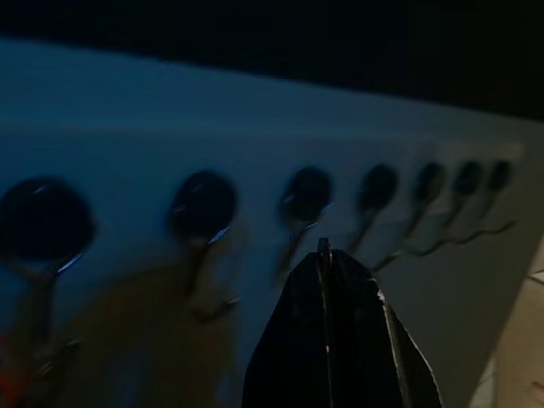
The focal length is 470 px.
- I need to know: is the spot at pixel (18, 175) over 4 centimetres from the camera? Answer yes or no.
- yes
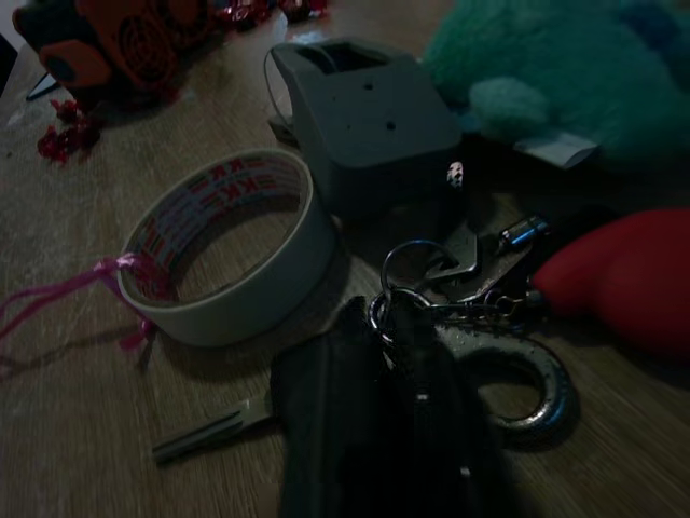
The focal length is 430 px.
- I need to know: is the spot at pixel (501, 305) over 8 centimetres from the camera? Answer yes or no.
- yes
